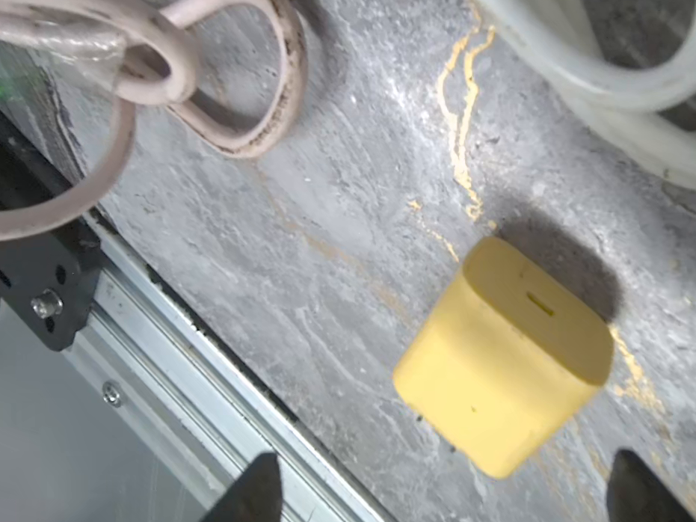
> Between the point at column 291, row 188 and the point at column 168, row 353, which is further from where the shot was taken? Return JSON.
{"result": "point at column 168, row 353"}
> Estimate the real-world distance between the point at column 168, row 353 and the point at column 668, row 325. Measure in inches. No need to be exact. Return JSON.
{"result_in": 8}
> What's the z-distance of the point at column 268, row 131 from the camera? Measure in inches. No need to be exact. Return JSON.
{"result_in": 6}
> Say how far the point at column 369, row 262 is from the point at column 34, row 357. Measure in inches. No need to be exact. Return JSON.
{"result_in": 9}
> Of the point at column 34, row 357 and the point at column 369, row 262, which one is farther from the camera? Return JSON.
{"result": "point at column 34, row 357"}
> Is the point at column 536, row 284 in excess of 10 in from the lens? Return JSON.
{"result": false}
